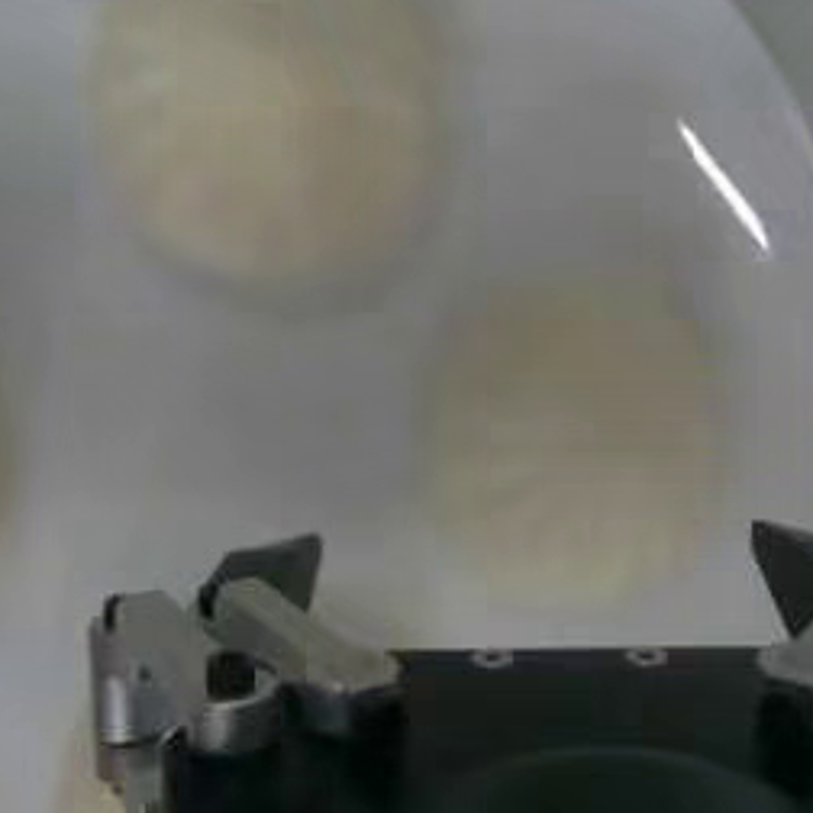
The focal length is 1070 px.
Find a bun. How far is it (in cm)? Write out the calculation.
Position in the image: (569, 433)
Opposite edges: (574, 275), (574, 604)
Size in pixels = 604 − 275 = 329 px
Physical size ≈ 8.7 cm
Depth = focal length × physical size / size in pixels = 1070 × 8.7 / 329 = 28.3 cm
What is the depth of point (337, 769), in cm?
14.2
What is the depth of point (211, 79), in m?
0.254
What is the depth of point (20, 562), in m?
0.242
